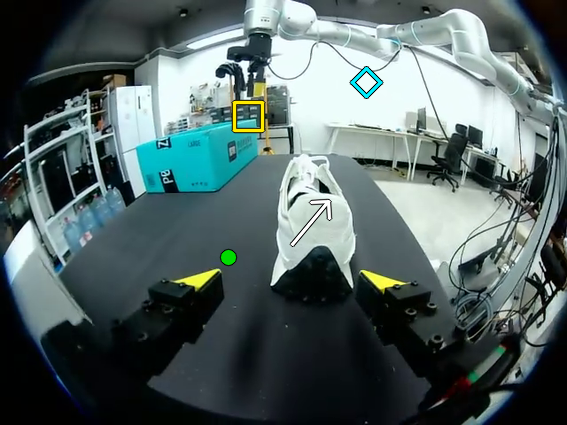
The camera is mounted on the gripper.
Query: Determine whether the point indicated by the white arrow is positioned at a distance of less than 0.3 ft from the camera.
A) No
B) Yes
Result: A
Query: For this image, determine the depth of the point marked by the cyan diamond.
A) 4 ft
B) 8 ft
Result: B
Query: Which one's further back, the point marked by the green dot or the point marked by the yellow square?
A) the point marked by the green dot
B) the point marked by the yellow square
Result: B
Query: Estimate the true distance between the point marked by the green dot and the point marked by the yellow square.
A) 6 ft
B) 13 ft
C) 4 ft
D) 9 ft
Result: D
